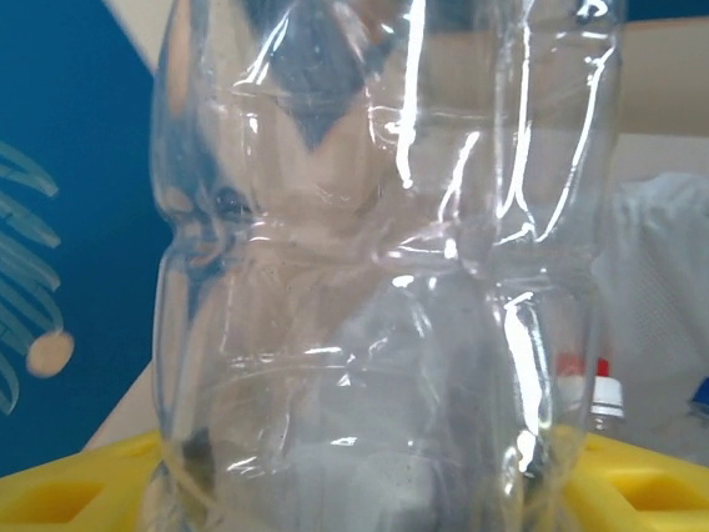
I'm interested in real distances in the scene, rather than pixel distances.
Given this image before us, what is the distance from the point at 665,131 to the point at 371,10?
58.7cm

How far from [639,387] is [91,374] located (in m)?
0.421

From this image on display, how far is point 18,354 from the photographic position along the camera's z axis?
0.372 metres

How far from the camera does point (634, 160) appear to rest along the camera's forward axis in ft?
2.020

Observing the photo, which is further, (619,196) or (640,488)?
(619,196)

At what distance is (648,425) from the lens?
27.5 centimetres

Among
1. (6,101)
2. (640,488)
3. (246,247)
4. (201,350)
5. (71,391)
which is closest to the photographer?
(640,488)

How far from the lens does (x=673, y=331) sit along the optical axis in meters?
0.252

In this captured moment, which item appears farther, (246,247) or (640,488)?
(246,247)

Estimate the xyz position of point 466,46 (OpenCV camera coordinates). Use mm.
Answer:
(56, -110, 246)

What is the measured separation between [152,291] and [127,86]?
184mm

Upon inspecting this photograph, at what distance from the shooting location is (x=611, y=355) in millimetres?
286

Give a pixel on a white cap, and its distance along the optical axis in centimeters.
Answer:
(607, 394), 23.7 centimeters

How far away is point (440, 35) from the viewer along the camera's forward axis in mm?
245

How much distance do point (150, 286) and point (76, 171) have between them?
0.124 meters

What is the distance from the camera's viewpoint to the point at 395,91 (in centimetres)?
24.2

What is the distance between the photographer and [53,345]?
15.49 inches

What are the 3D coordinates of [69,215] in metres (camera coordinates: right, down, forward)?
(-0.227, -0.040, 0.385)
